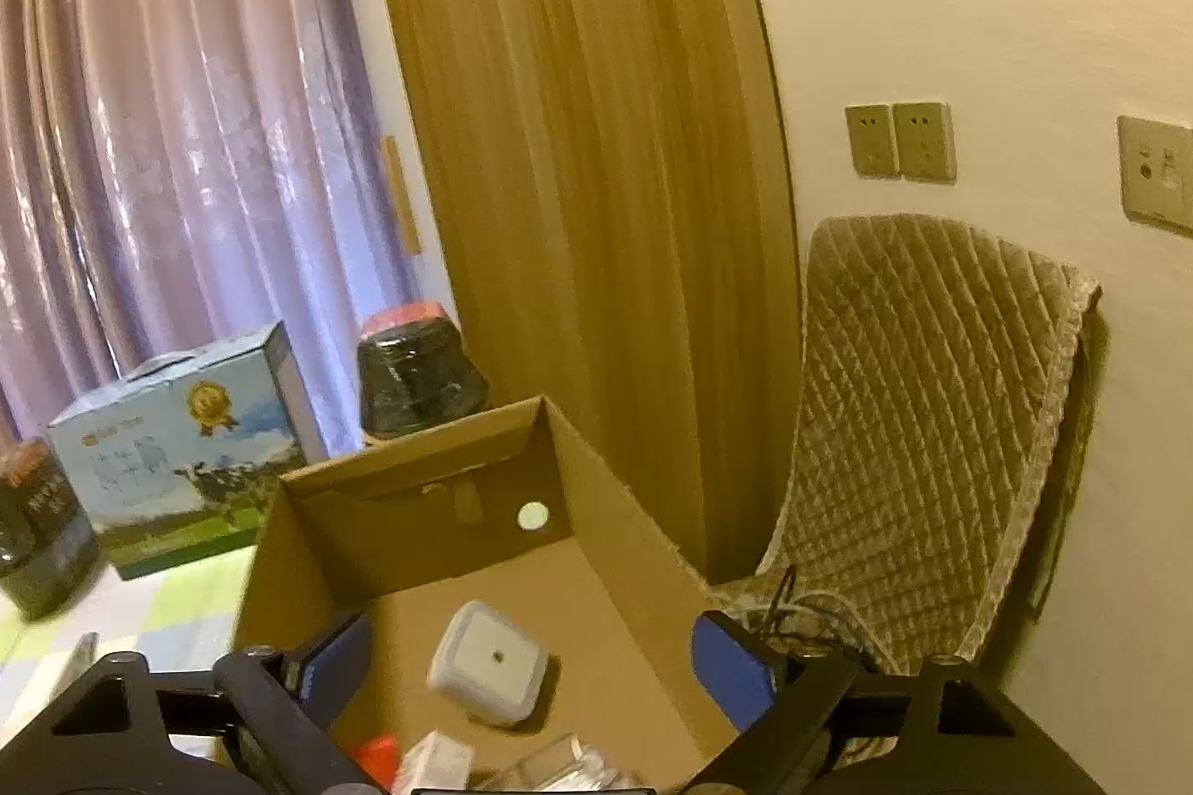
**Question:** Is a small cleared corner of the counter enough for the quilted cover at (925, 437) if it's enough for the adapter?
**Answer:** No.

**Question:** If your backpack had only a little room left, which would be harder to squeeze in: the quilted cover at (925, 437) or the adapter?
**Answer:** The quilted cover.

